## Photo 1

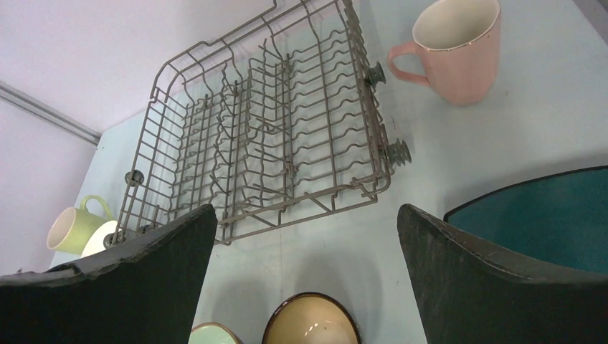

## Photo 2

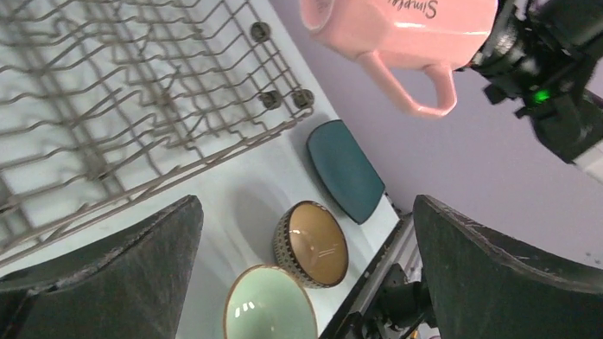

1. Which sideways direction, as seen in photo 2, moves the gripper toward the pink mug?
right
